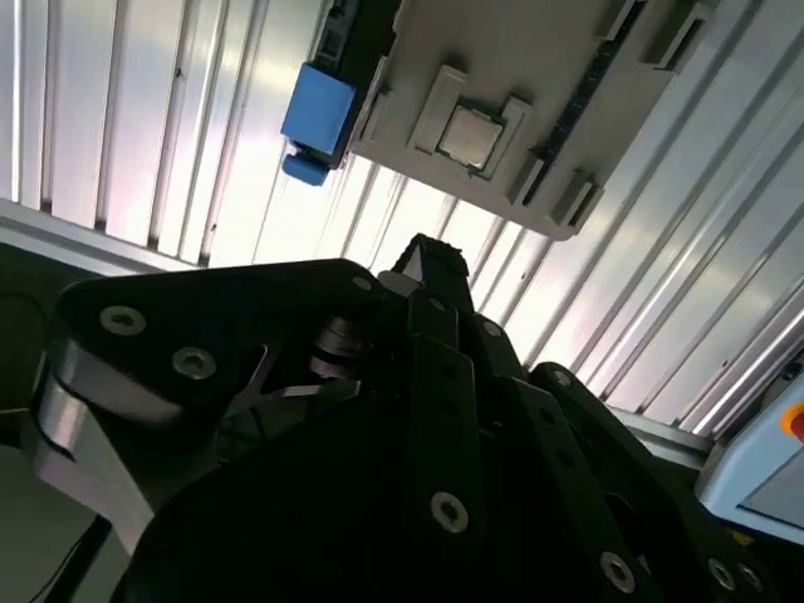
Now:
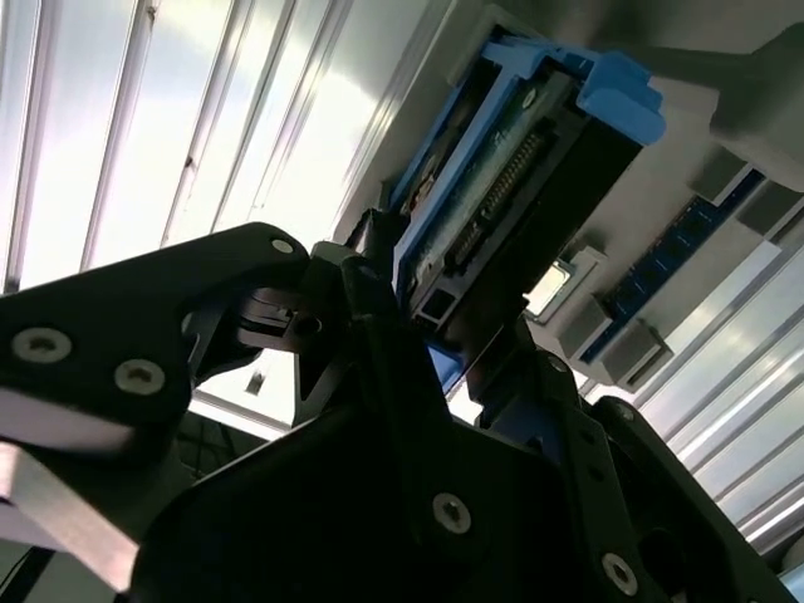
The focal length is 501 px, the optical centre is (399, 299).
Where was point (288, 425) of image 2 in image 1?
hidden
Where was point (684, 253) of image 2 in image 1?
[592, 88]
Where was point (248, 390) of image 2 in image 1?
hidden
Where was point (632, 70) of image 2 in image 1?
out of view
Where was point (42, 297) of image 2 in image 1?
on the gripper
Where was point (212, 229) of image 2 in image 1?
[203, 128]
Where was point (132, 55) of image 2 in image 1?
out of view
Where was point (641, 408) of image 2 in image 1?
[597, 263]
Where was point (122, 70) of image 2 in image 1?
out of view
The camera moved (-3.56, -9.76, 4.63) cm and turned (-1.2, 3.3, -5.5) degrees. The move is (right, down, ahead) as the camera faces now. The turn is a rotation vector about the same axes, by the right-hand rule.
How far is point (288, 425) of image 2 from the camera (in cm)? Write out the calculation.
In image 1: hidden, so can't triangulate
Estimated depth ~ 35.9 cm
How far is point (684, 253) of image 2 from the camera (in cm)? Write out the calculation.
In image 1: (592, 88)
Lens distortion: small
Without the rotation = (592, 88) rotated by (1.2, -3.3, 5.5) degrees = (580, 98)
Disparity in y = 98 - 253 = -155 px
Pixels from centre = 98 - 299 = -201 px
Depth = (focal length * move down - pixels from centre * move ahead) / disparity = (501 * (-9.76) - (-201) * 4.63) / (-155) = (-4889.76 - (-930.63)) / (-155) = -3959.13 / (-155) = 25.5 cm
